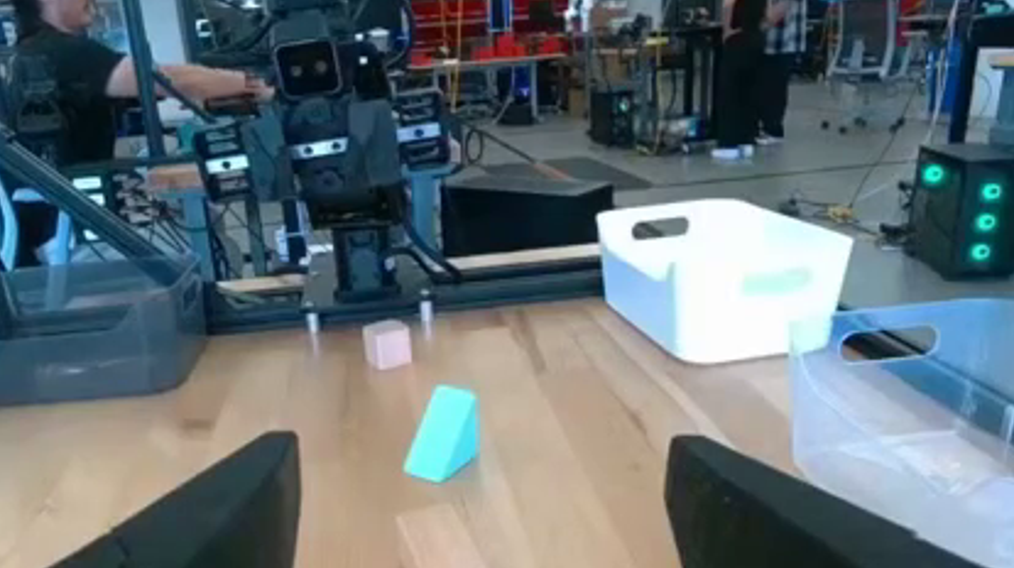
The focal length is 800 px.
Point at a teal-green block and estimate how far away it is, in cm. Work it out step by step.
Pixel: (442, 451)
Opposite edges: (431, 480), (467, 392)
Size in the image = √((467 - 431)² + (480 - 392)²) = 95 px
Actual size ≈ 5.8 cm
Depth = focal length · actual size / size in the image = 800 · 5.8 / 95 = 48.8 cm
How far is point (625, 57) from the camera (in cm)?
464.9
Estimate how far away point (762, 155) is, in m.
4.70
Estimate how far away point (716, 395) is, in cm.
54.5
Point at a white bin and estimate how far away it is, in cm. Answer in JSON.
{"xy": [713, 285], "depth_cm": 57.6}
